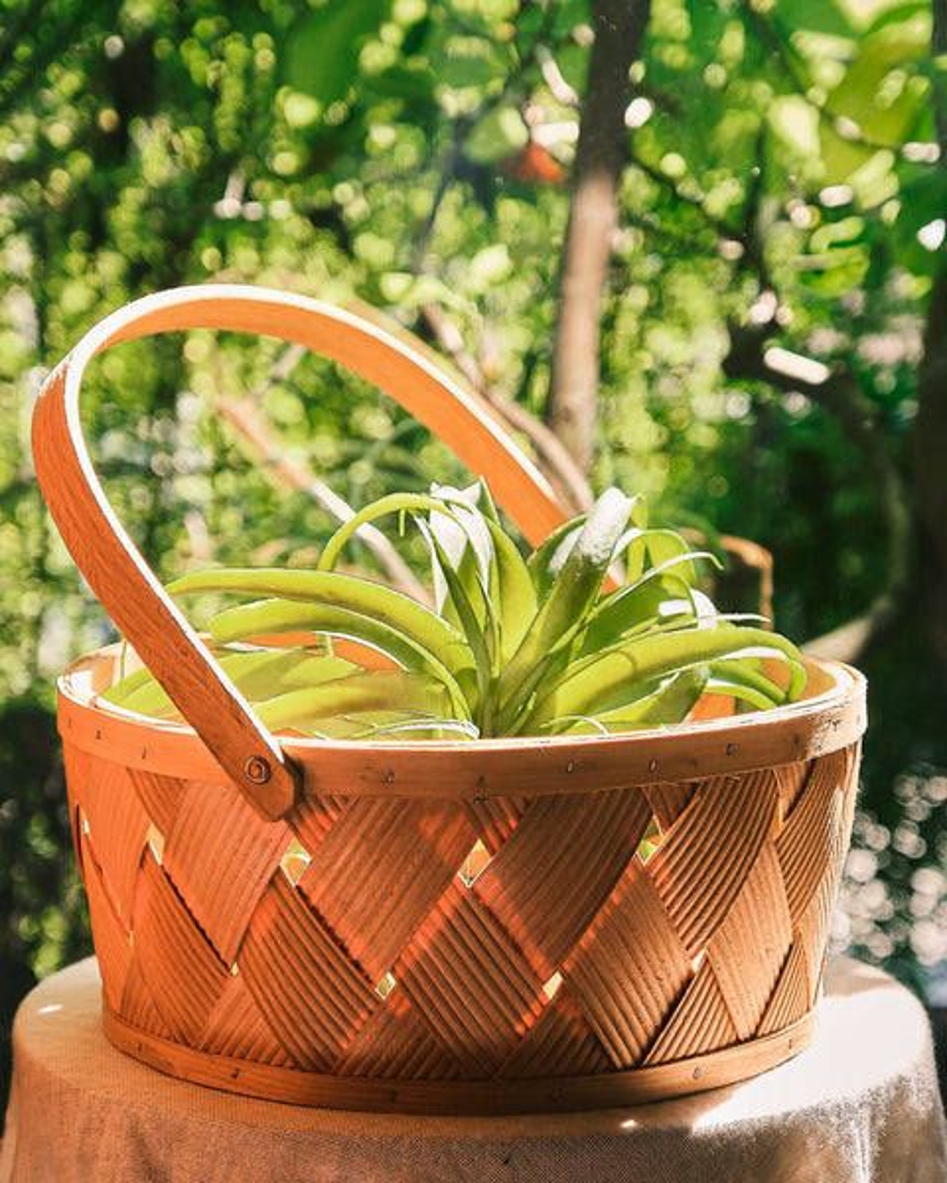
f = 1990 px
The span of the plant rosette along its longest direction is 297 millimeters.
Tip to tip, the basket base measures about 276 millimeters.
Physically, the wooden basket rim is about 307 millimeters in length.
